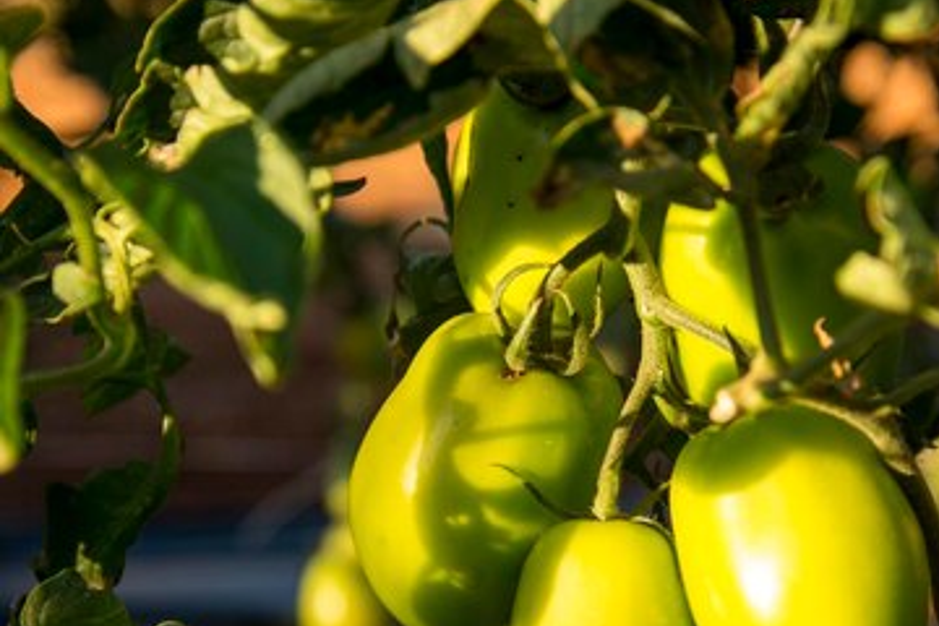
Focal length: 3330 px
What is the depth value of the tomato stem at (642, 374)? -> about 70.7 cm
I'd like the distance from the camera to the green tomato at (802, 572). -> about 65.7 cm
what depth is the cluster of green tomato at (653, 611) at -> about 69.3 cm
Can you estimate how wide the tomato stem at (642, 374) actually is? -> about 0.6 cm
